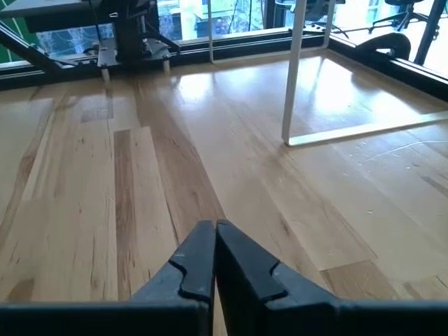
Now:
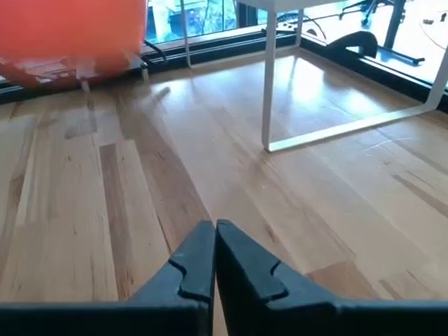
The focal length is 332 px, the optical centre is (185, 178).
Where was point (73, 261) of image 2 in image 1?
[75, 239]
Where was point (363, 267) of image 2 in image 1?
[385, 268]
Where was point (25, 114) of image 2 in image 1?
[44, 97]
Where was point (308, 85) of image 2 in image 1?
[334, 84]
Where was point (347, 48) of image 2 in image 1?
[378, 50]
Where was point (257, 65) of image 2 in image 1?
[281, 63]
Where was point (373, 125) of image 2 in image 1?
[402, 126]
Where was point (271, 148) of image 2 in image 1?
[291, 142]
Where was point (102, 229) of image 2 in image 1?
[108, 210]
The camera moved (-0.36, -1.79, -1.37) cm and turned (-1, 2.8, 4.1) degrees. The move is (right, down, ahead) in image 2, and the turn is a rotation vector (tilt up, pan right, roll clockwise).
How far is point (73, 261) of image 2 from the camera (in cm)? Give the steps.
Same point in image 1: (75, 239)
Lens distortion: small
Corrected for the turn = (75, 239) rotated by (1, -2.8, -4.1) degrees = (62, 242)
Disparity in y = 242 - 261 = -19 px
Pixels from centre = 242 - 178 = 64 px
Depth = (focal length × move down - pixels from centre × move ahead) / disparity = (332 × (-1.79) - 64 × (-1.37)) / (-19) = (-594.28 - (-87.68)) / (-19) = -506.6 / (-19) = 26.7 cm
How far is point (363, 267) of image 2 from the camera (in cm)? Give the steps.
Same point in image 1: (385, 268)
Lens distortion: small
Corrected for the turn = (385, 268) rotated by (1, -2.8, -4.1) degrees = (368, 246)
Disparity in y = 246 - 267 = -21 px
Pixels from centre = 246 - 178 = 68 px
Depth = (focal length × move down - pixels from centre × move ahead) / disparity = (332 × (-1.79) - 68 × (-1.37)) / (-21) = (-594.28 - (-93.16)) / (-21) = -501.12 / (-21) = 23.9 cm
